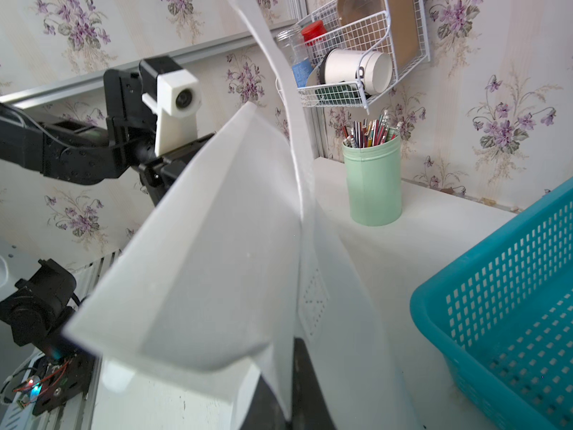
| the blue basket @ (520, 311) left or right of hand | right |
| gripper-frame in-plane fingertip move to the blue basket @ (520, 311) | right: 28 centimetres, down: 13 centimetres |
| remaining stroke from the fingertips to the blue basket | 14 centimetres |
